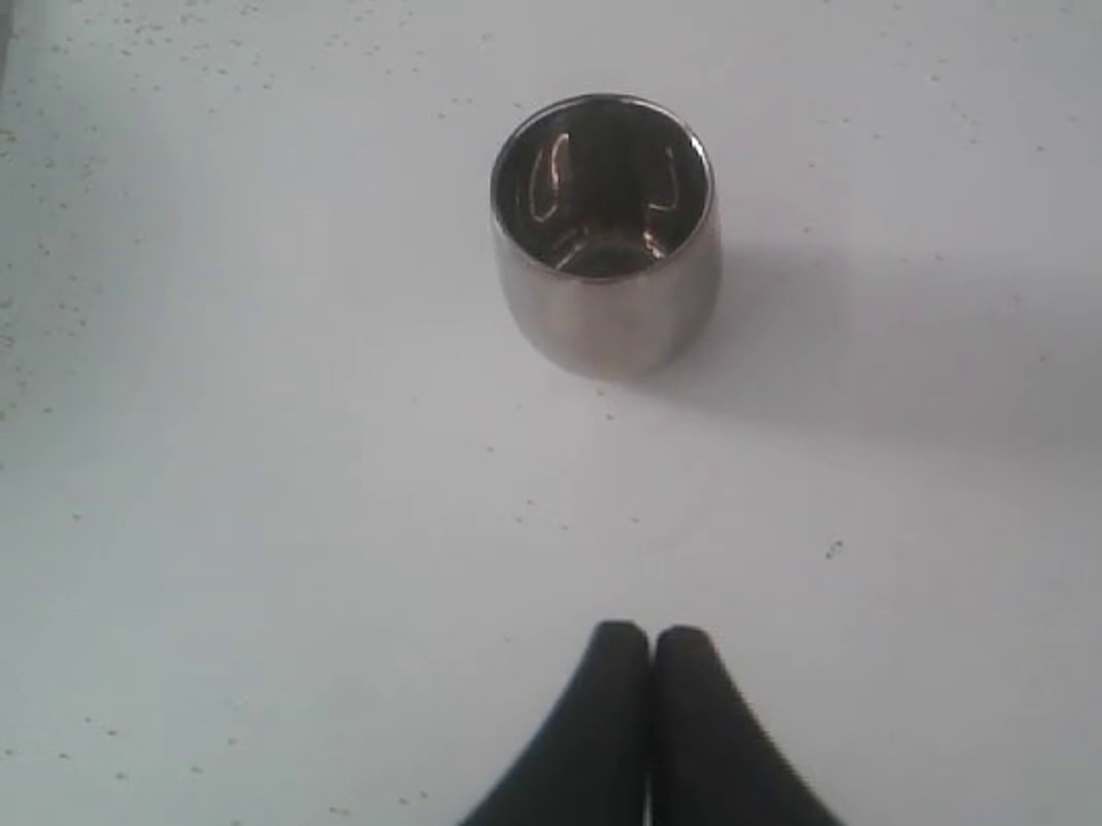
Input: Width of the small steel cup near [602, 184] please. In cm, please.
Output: My estimate is 6.6 cm.
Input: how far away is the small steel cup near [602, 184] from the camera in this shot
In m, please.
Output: It's about 0.341 m away.
